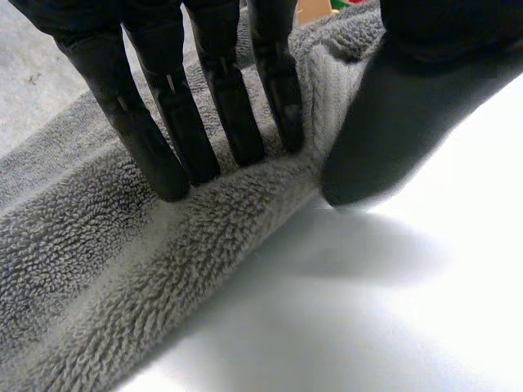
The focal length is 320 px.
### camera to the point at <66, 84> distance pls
64.2 centimeters.

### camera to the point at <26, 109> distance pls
58.4 centimeters.

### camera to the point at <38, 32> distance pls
60.3 centimeters.

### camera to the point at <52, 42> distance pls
62.2 centimeters.

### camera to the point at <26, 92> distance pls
58.5 centimeters.

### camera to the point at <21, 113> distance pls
57.8 centimeters.

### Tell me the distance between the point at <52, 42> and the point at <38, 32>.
Close to 2.5 centimeters.

